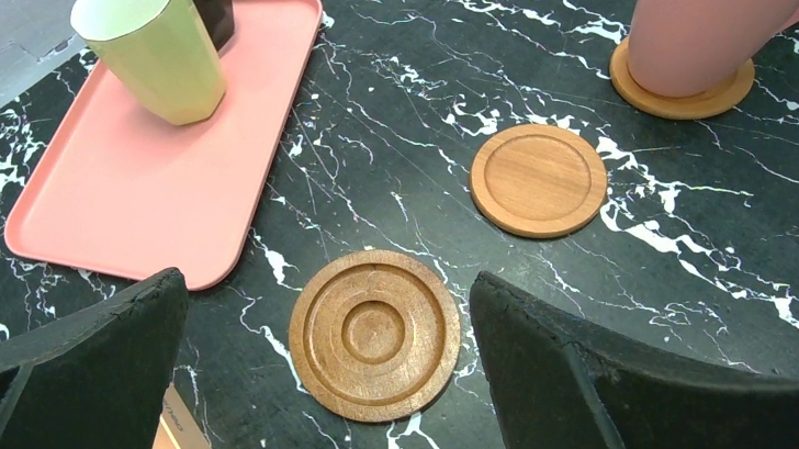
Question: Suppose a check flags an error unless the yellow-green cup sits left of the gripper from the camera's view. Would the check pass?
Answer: yes

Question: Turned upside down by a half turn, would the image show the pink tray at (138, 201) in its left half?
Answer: no

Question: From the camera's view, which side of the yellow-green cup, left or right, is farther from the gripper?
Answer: left

